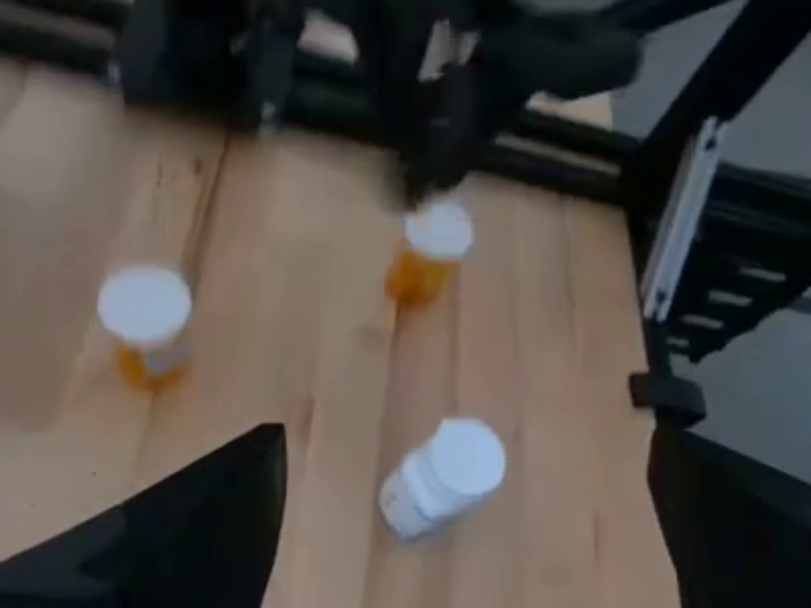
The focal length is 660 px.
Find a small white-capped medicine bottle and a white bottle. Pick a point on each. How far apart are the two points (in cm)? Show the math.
Small white-capped medicine bottle: pixel (143, 304), depth ≈ 33.2 cm
White bottle: pixel (446, 476), depth ≈ 31.6 cm
Gap across the image ≈ 17.4 cm
Depth gap = 33.2 - 31.6 = 1.6 cm
Total distance = √(gap across the image² + depth gap²) = √(17.4² + 1.6²) = 17.5 cm
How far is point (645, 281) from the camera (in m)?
0.527
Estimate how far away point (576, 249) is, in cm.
53.2
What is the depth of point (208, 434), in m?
0.377
